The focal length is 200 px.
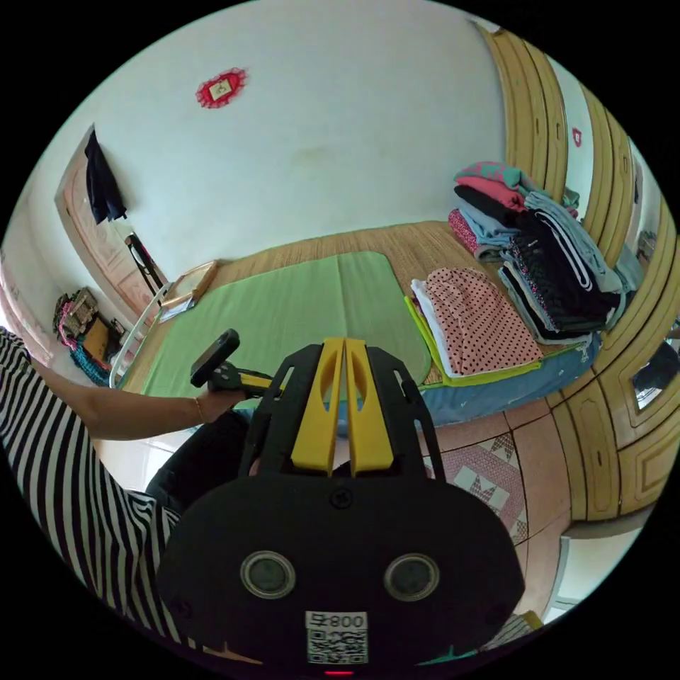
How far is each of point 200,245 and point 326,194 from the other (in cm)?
93.2

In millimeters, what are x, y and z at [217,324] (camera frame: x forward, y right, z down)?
(820, -583, -107)

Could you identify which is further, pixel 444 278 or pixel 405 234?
pixel 405 234

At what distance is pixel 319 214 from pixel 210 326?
88.8 centimetres

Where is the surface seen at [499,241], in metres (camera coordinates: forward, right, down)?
(0.690, 0.743, -0.497)

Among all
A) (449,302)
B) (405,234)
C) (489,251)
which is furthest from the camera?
(405,234)

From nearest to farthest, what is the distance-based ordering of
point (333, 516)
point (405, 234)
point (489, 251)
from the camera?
point (333, 516) → point (489, 251) → point (405, 234)

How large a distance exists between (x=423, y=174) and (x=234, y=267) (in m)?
1.329

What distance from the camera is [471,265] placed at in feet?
2.588

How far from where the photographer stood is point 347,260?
91.8 cm

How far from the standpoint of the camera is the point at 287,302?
800mm

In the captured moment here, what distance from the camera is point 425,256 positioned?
2.850ft

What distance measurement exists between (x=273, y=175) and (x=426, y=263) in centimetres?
97.1

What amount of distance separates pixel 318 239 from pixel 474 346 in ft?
3.559

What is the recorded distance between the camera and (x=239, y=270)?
112.1cm

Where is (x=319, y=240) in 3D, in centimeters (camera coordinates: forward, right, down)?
(113.0, -13.9, -65.8)

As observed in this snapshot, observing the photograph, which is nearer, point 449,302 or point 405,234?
point 449,302

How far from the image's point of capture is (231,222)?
1013 mm

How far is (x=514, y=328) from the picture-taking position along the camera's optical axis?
49.5cm

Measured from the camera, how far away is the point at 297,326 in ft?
2.307

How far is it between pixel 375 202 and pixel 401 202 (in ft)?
0.554

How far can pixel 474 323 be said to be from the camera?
520mm

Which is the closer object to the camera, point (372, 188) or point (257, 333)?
point (257, 333)
